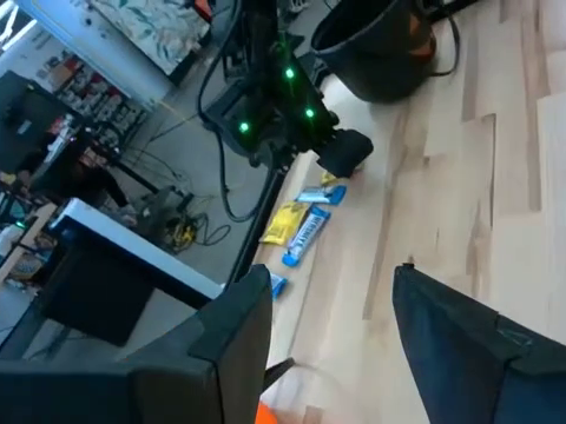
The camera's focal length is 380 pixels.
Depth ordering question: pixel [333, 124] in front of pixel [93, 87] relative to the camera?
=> Yes.
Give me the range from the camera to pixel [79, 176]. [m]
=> 2.95
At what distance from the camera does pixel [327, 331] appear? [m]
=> 0.43
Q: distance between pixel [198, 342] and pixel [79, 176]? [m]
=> 3.27
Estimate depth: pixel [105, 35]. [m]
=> 5.28
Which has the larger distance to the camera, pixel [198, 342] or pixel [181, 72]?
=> pixel [181, 72]
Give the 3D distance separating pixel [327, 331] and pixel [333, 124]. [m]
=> 0.26
